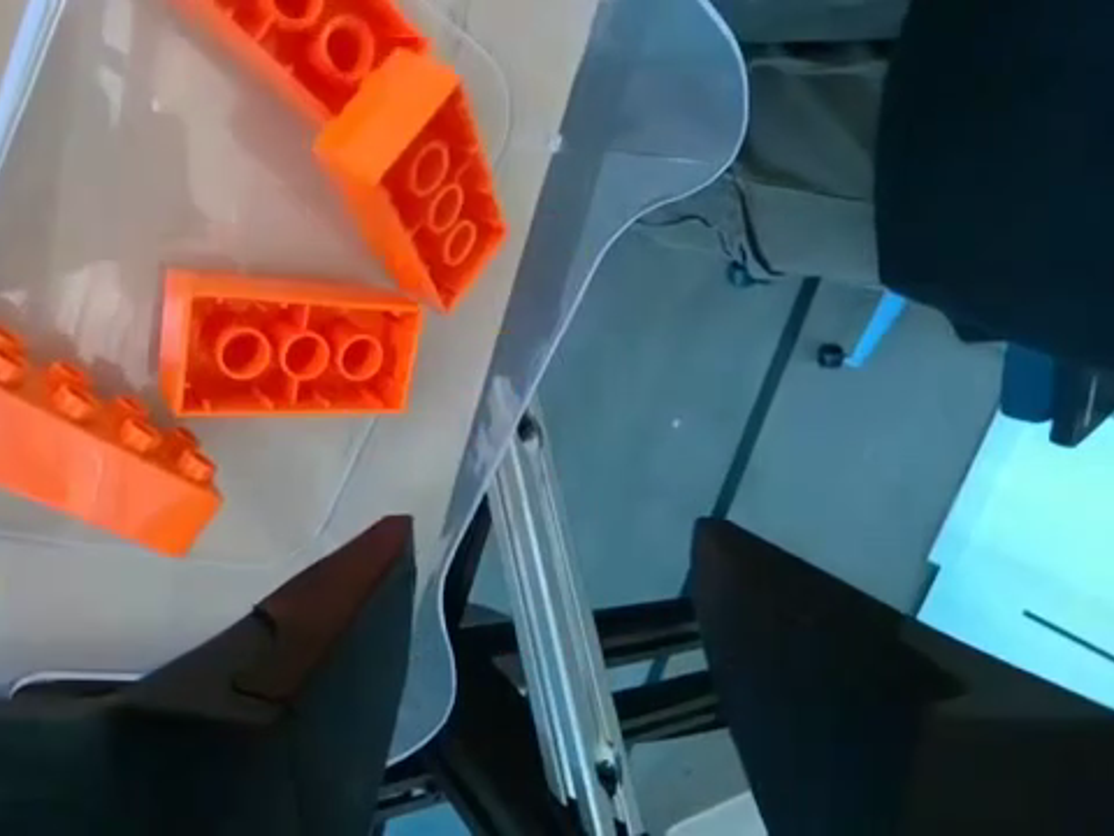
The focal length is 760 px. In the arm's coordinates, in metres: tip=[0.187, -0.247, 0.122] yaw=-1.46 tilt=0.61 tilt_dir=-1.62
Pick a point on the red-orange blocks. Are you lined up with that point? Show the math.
Red-orange blocks: at (288, 356)
Where the gripper would land, going straight down: (295, 350)
Offset right in the picture ~ 0.000 m
Offset up in the picture ~ -0.002 m
Picture right, in the arm's axes = (cos(yaw), sin(yaw)) = (cos(-1.46), sin(-1.46)) = (0.111, -0.994)
Picture up, in the arm's axes = (-sin(yaw), cos(yaw)) = (0.994, 0.111)
Move = offset right * picture right + offset up * picture up = 0.000 * (0.111, -0.994) + (-0.002) * (0.994, 0.111) = (-0.002, 0.000) m
Target = tip + move = (0.187, -0.247) + (-0.002, 0.000) = (0.185, -0.247) m
Length of the move = sqrt((-0.002)**2 + 0.000**2) = 0.002 m
Lined up (within 0.02 m)? 0.002 < 0.02, so yes
